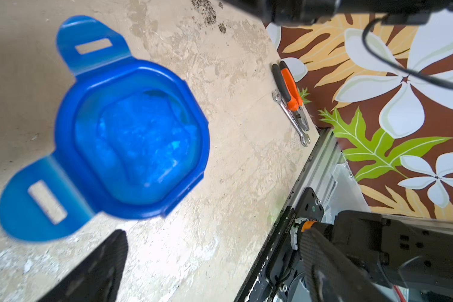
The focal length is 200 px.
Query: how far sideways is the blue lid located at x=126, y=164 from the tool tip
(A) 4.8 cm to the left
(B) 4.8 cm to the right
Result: A
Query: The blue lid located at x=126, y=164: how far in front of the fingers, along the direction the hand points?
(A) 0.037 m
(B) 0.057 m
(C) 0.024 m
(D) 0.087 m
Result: C
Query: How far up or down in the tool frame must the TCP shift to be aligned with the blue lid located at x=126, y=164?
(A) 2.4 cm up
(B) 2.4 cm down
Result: A
